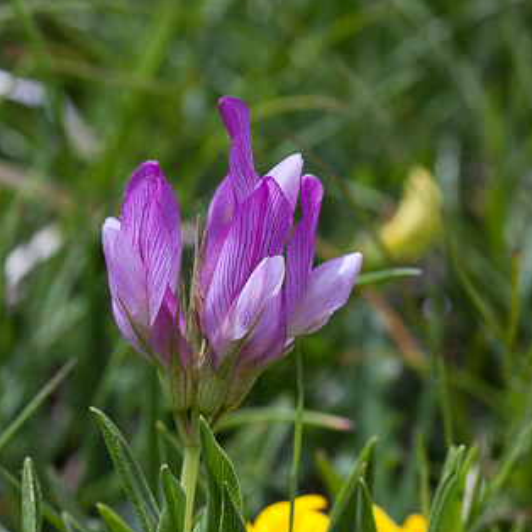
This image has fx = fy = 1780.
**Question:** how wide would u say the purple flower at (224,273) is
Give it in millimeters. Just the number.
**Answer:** 27

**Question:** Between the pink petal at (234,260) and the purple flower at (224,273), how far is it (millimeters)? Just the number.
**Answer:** 2

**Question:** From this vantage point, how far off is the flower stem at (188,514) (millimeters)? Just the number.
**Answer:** 205

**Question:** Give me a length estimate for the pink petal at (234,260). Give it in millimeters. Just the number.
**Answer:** 18

